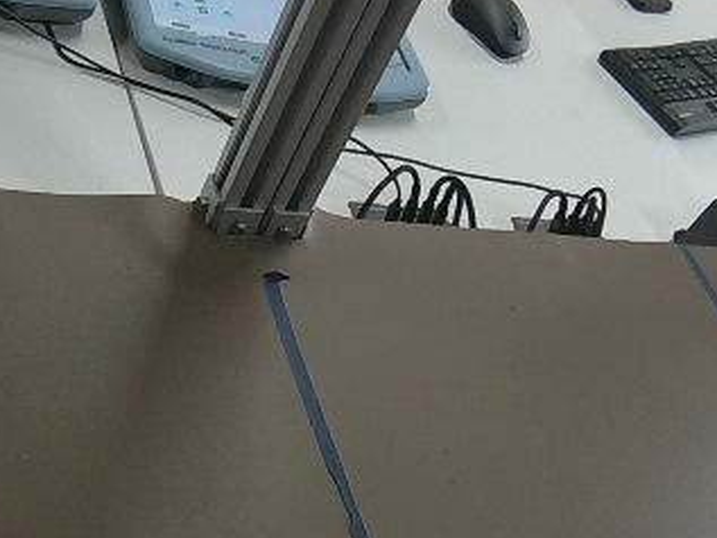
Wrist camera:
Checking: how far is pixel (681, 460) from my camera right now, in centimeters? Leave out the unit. 71
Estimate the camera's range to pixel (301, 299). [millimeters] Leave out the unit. 660
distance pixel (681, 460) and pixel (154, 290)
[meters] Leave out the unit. 0.37
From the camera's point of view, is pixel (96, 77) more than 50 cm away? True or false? True.
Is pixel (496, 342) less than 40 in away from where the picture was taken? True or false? True.
